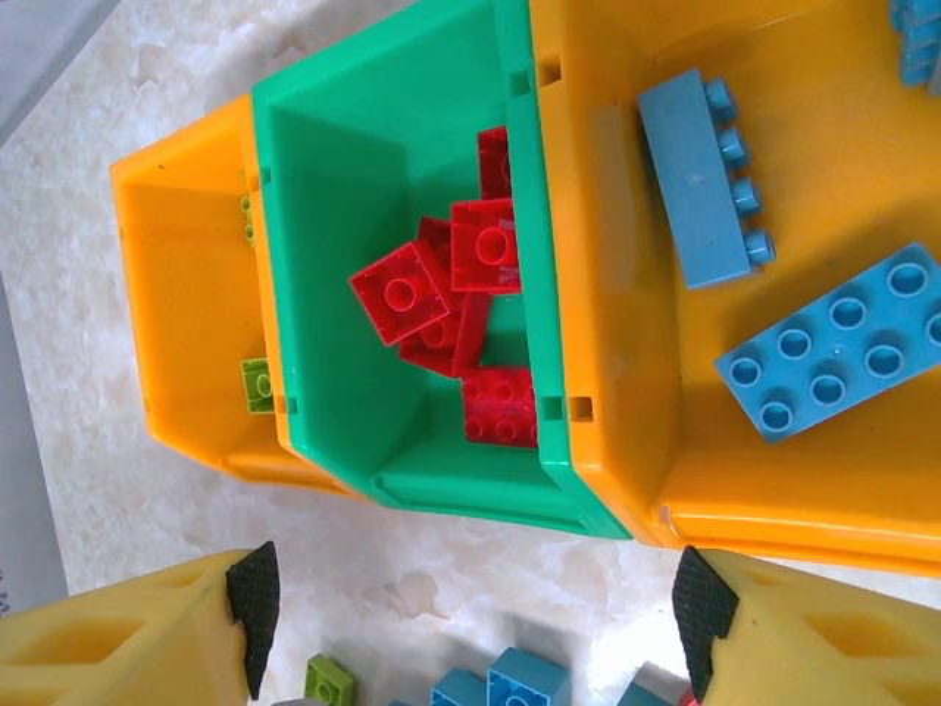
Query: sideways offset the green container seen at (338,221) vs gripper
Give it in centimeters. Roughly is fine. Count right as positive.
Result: -5
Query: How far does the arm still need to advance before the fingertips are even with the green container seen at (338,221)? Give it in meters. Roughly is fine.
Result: 0.17
